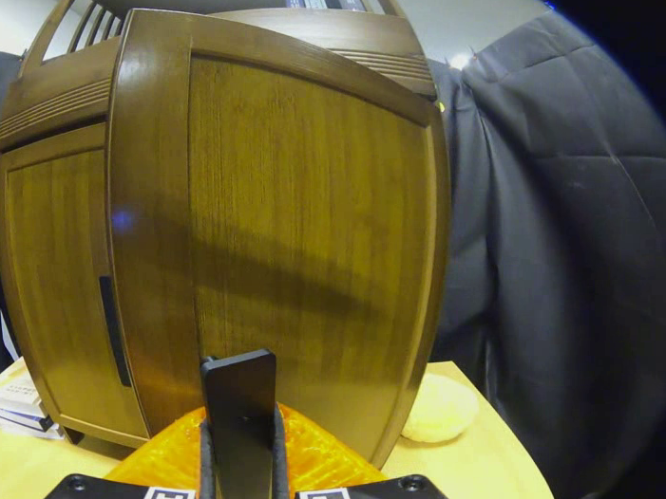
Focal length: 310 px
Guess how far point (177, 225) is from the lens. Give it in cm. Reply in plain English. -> Point (177, 225) lies at roughly 12.7cm from the camera.
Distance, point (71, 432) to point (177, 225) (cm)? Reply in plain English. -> Point (71, 432) and point (177, 225) sit about 57.6cm from each other.
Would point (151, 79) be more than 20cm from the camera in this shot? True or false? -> False
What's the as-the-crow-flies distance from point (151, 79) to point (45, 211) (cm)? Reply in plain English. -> Point (151, 79) and point (45, 211) are 24.9cm apart.
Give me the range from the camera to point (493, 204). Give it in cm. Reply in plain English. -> The depth of point (493, 204) is 98.1cm.
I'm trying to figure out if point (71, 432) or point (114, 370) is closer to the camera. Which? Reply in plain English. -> Measured from the camera, the closer of point (71, 432) and point (114, 370) is point (114, 370).
